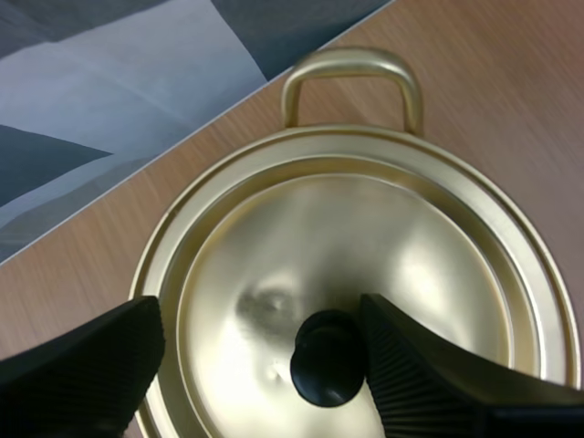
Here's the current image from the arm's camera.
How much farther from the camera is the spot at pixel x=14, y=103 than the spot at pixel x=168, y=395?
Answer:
45 mm more distance.
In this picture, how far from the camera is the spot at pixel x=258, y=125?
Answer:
Roughly 225 mm from the viewpoint.
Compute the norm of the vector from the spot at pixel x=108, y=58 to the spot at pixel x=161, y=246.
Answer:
Roughly 108 mm.
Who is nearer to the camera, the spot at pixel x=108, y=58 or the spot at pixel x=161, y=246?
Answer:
The spot at pixel x=161, y=246 is in front.
